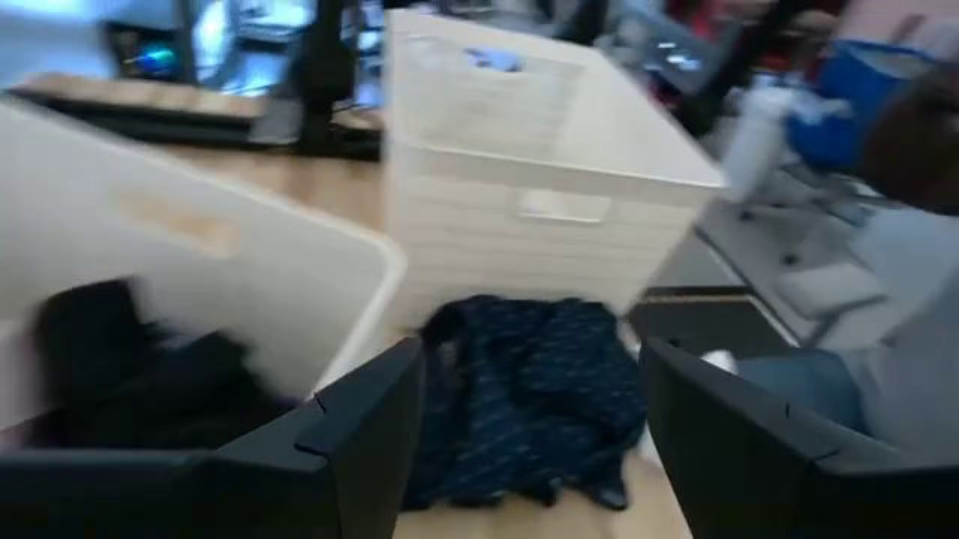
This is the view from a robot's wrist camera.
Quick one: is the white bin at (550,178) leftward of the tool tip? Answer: No.
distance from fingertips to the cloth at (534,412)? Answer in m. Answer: Around 0.315 m.
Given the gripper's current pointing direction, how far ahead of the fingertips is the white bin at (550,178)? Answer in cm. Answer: Around 31.1 cm.
